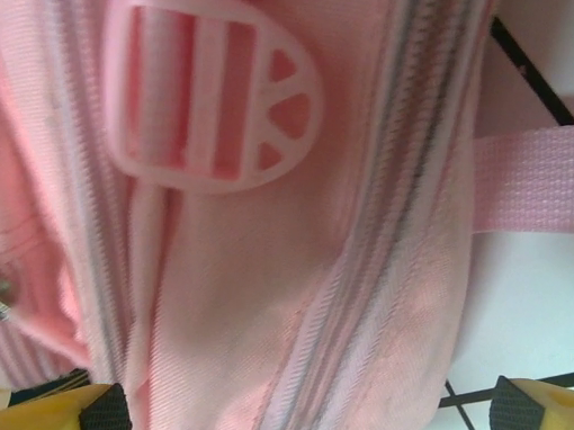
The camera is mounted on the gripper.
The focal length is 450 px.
the pink plastic buckle at 209,90 camera depth (cm)	8.2
the point at 308,258 camera depth (cm)	10.3
depth order the point at 430,155 vs the point at 382,393 - farther	point at 382,393
the point at 466,388 vs the point at 129,296 closest	point at 129,296
the point at 99,410 observed depth (cm)	8.3
the point at 483,299 camera depth (cm)	14.6
the point at 430,155 distance from the pink plastic buckle at 209,90 (cm)	4.5
spatial distance the point at 466,388 to the point at 99,410 (cm)	13.6
